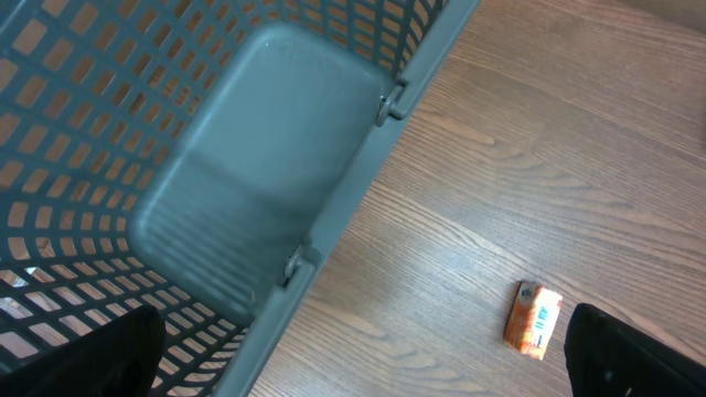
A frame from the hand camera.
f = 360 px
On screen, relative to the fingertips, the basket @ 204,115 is higher.
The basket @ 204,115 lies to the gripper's left.
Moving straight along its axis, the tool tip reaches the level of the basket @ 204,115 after 0.40 meters.
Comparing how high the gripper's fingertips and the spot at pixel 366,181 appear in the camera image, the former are lower.
